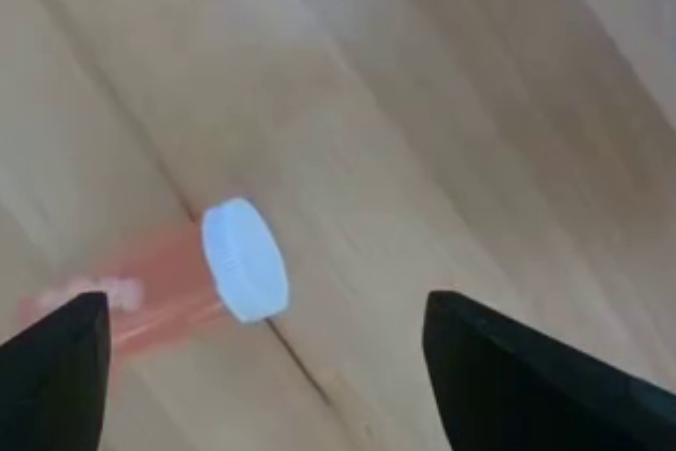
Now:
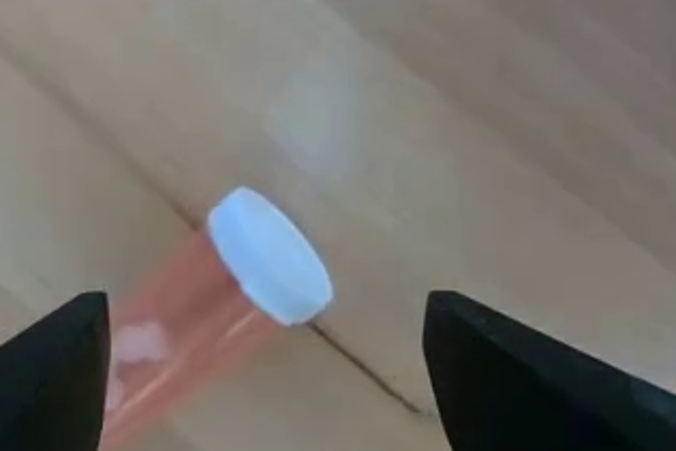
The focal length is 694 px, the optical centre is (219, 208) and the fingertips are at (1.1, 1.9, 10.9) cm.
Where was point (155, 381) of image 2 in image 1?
[129, 332]
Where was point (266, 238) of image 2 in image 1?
[244, 243]
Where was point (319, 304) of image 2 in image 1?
[275, 309]
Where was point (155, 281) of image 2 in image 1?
[143, 247]
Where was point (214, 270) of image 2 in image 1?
[197, 262]
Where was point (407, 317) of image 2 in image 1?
[344, 323]
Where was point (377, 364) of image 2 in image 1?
[308, 358]
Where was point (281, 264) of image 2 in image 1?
[251, 268]
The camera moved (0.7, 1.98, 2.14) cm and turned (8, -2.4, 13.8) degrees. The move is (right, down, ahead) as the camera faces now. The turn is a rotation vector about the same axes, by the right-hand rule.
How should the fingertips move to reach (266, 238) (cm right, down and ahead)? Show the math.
Match in image 1: (244, 243)
Lens distortion: small
Corrected for the turn = (244, 243) rotated by (-8, 2.4, -13.8) degrees = (293, 330)
Parallax in y = 330 - 238 = 92 px
Pixels from centre = 330 - 208 = 122 px
Depth = (focal length × move down - pixels from centre × move ahead) / parallax = (694 × 1.98 - 122 × 2.14) / 92 = (1374.12 - 261.08) / 92 = 1113.04 / 92 = 12.1 cm
Right of the camera = (x - centre x) × depth / focal length = (266 - 219) × 12.1 / 694 = 0.8 cm
Down from the camera = (y - centre y) × depth / focal length = (238 - 208) × 12.1 / 694 = 0.5 cm
Offset = (right, down, depth) - fingertips = (0.8, 0.5, 12.1) - (1.1, 1.9, 10.9) = (-0.3, -1.4, 1.2) cm
Between the fingers? no
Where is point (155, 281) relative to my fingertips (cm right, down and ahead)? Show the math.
Match in image 1: (143, 247)
Lens distortion: small
Corrected for the turn = (143, 247) rotated by (-8, 2.4, -13.8) degrees = (194, 358)
Parallax in y = 358 - 281 = 77 px
Pixels from centre = 358 - 208 = 150 px
Depth = (focal length × move down - pixels from centre × move ahead) / parallax = (694 × 1.98 - 150 × 2.14) / 77 = (1374.12 - 321) / 77 = 1053.12 / 77 = 13.7 cm
Right of the camera = (x - centre x) × depth / focal length = (155 - 219) × 13.7 / 694 = -1.3 cm
Down from the camera = (y - centre y) × depth / focal length = (281 - 208) × 13.7 / 694 = 1.4 cm
Offset = (right, down, depth) - fingertips = (-1.3, 1.4, 13.7) - (1.1, 1.9, 10.9) = (-2.4, -0.5, 2.8) cm
Between the fingers? no
